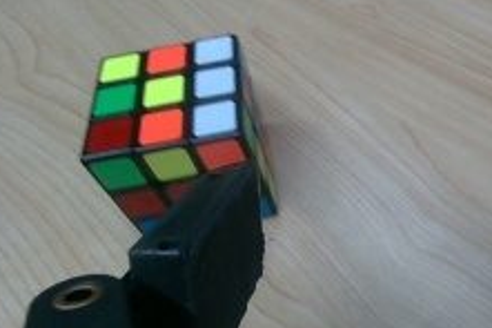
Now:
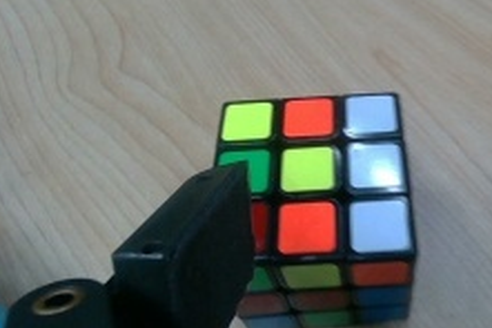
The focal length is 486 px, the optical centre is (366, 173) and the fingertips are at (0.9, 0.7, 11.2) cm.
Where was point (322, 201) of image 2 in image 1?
[173, 109]
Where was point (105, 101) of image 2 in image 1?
[23, 97]
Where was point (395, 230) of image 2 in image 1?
[226, 119]
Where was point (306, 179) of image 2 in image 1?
[162, 97]
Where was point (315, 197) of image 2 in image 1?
[168, 107]
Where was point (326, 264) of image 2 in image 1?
[176, 149]
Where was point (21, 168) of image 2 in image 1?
out of view
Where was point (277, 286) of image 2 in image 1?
[148, 179]
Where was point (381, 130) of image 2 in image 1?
[221, 59]
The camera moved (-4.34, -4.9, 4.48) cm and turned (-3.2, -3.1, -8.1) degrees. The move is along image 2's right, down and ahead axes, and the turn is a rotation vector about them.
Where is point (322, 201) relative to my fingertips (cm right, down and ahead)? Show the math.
Same point in image 1: (173, 109)
Lens distortion: small
With the camera's turn undone = (173, 109) rotated by (3.2, 3.1, 8.1) degrees = (214, 58)
Shift in y = 58 − 201 = -143 px
Pixels from centre = 58 − 173 = -115 px
Depth = (focal length × move down − pixels from centre × move ahead) / shift = (486 × (-4.9) − (-115) × 4.48) / (-143) = (-2381.4 − (-515.2)) / (-143) = -1866.2 / (-143) = 13.1 cm
Right of the camera = (x − centre x) × depth / focal length = (322 − 366) × 13.1 / 486 = -1.2 cm
Down from the camera = (y − centre y) × depth / focal length = (201 − 173) × 13.1 / 486 = 0.8 cm
Offset = (right, down, depth) − fingertips = (-1.2, 0.8, 13.1) − (0.9, 0.7, 11.2) = (-2.1, 0.1, 1.9) cm
Between the fingers? no
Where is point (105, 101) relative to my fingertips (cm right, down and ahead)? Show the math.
Same point in image 1: (23, 97)
Lens distortion: small
With the camera's turn undone = (23, 97) rotated by (3.2, 3.1, 8.1) degrees = (72, 27)
Shift in y = 27 − 101 = -74 px
Pixels from centre = 27 − 173 = -146 px
Depth = (focal length × move down − pixels from centre × move ahead) / shift = (486 × (-4.9) − (-146) × 4.48) / (-74) = (-2381.4 − (-654.08)) / (-74) = -1727.32 / (-74) = 23.3 cm
Right of the camera = (x − centre x) × depth / focal length = (105 − 366) × 23.3 / 486 = -12.5 cm
Down from the camera = (y − centre y) × depth / focal length = (101 − 173) × 23.3 / 486 = -3.5 cm
Offset = (right, down, depth) − fingertips = (-12.5, -3.5, 23.3) − (0.9, 0.7, 11.2) = (-13.4, -4.2, 12.1) cm
Between the fingers? no
